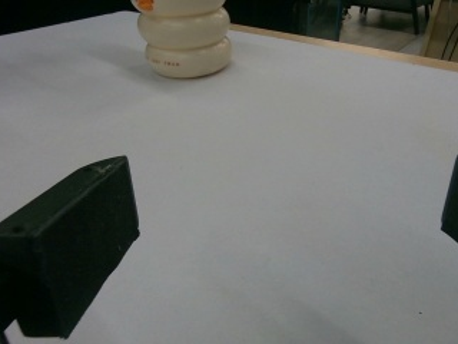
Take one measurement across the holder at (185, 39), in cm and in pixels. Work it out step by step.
Actual span ~ 9.3 cm
Edges: (143, 39), (228, 39)
Apparent span = 228 - 143 = 85 px
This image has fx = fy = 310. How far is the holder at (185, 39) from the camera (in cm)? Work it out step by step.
Depth = focal length * actual span / apparent span = 310 * 9.3 / 85 = 33.9 cm
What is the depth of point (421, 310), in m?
0.138
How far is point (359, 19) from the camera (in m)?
3.513
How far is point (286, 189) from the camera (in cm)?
20.4
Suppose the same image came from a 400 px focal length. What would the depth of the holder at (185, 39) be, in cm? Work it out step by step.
Depth = focal length * actual span / apparent span = 400 * 9.3 / 85 = 43.8 cm
